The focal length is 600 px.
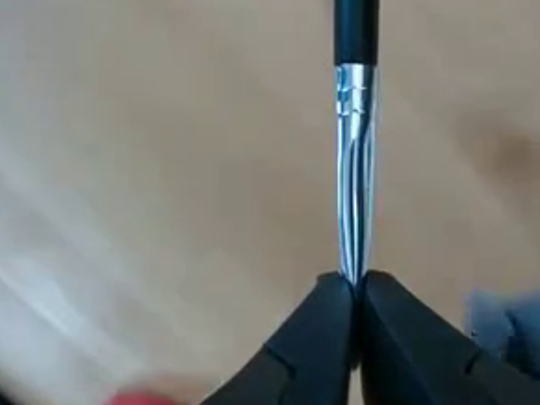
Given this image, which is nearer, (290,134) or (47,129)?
(290,134)

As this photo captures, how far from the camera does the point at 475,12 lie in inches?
8.77

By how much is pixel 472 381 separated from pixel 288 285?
0.27m

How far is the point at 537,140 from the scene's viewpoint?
0.784 ft

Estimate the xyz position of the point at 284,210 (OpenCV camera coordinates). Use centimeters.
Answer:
(0.8, 0.4, 31.0)

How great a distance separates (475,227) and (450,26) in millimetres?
93

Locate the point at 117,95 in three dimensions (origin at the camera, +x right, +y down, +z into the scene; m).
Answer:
(-0.077, -0.055, 0.311)

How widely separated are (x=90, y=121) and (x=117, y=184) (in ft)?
0.13

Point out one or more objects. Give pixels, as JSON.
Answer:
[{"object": "brush", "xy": [351, 64]}]

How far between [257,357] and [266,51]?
210 mm

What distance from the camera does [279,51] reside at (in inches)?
10.35

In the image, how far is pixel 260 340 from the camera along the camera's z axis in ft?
1.22

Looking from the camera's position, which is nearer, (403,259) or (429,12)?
(429,12)

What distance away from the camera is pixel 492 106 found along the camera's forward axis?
23.9 centimetres

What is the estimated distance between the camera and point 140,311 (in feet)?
1.32

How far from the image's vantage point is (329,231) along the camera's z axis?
12.01 inches

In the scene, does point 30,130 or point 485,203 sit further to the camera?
point 30,130

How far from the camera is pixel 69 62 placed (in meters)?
0.31
